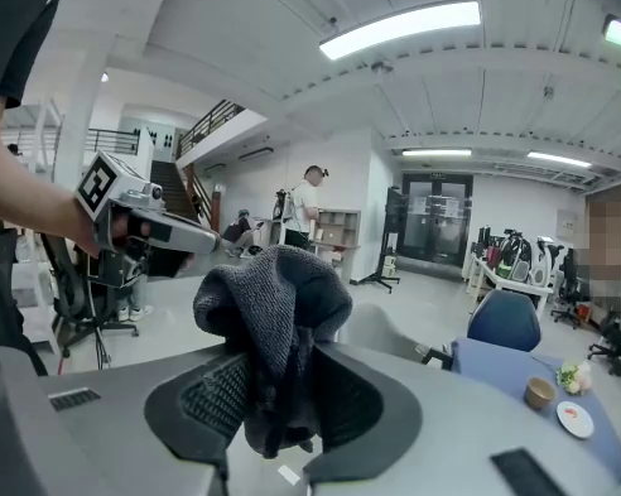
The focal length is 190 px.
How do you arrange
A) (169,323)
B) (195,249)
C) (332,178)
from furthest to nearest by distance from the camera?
(332,178) > (169,323) > (195,249)

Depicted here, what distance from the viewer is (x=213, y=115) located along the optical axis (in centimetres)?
425.0

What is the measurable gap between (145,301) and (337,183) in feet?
11.540

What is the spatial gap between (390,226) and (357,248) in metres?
0.716

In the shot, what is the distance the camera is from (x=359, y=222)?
3.302 meters

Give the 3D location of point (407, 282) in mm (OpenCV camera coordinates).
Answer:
(2105, 732, 3987)

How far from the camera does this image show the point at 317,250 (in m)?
3.871

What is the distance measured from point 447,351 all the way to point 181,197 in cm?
630.8

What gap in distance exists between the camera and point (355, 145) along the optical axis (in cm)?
331.8

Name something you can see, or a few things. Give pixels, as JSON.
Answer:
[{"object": "bunched dark grey cloth", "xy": [272, 312]}]

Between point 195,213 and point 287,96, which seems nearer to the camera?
point 287,96

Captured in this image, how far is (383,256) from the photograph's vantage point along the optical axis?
3585mm

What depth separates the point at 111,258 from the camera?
15.4 centimetres

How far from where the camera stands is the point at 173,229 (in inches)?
6.91

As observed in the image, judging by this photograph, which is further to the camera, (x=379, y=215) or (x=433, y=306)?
(x=379, y=215)

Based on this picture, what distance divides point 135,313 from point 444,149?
4.857 metres

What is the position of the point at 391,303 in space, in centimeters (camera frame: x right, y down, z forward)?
(125.0, 83.9, 280.4)

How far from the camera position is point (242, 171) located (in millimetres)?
5232
